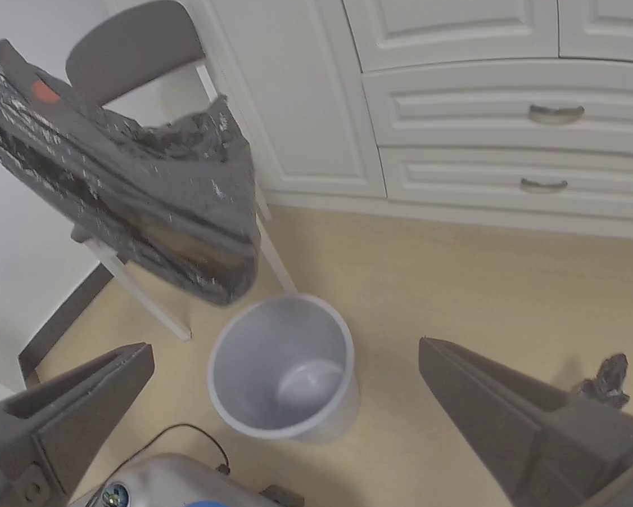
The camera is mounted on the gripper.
[request] What's the depth of point (268,192) in this frame? Answer in a sentence.
[reply] Point (268,192) sits about 1.041 metres away.
[request] Depth estimate for point (288,0), please. Answer in a sentence.
[reply] I'd estimate 0.470 metres.
[request] Along the viewing direction, how far away is point (139,438)? Tell me briefly.
[reply] Roughly 0.595 metres from the viewpoint.
[request] More than 1.3 metres between the camera and point (432,250)? Yes or no?
[reply] no
[request] what's the real distance point (397,23) to point (279,106)
Answer in a sentence.
[reply] They're about 0.381 metres apart.
